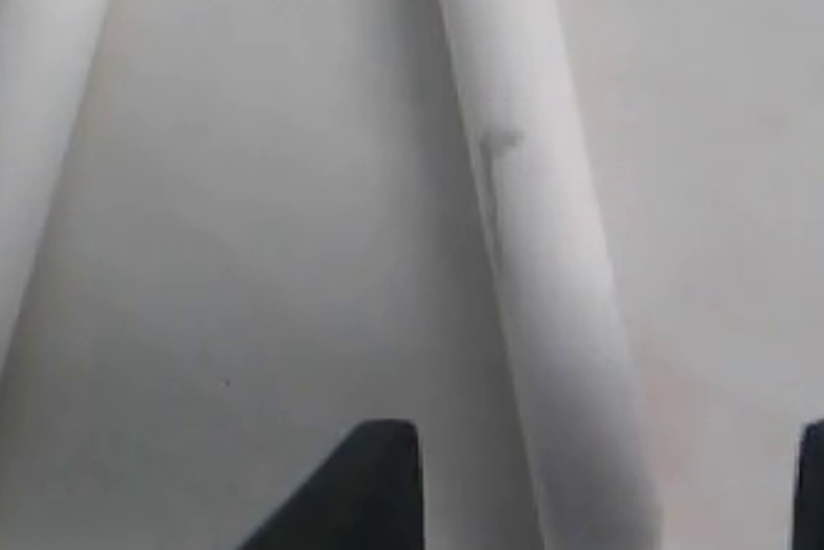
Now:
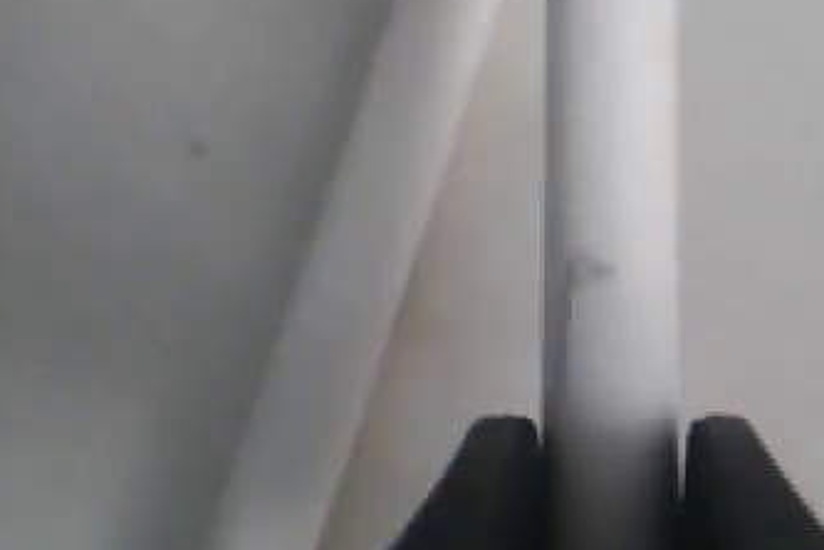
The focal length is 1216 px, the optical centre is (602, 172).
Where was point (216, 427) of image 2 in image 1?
out of view
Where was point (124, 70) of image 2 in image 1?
out of view
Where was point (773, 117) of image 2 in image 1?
out of view
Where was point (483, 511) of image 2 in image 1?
on the gripper
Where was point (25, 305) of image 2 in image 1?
out of view
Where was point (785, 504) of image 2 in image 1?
on the gripper
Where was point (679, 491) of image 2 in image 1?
on the gripper
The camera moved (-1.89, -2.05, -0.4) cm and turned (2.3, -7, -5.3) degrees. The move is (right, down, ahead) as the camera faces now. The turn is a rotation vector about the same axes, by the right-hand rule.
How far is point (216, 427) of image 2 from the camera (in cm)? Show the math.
Same point in image 1: out of view, so can't triangulate
Depth by eye ~ 17.1 cm
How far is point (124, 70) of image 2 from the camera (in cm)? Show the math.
Same point in image 1: out of view, so can't triangulate
Depth by eye ~ 18.1 cm
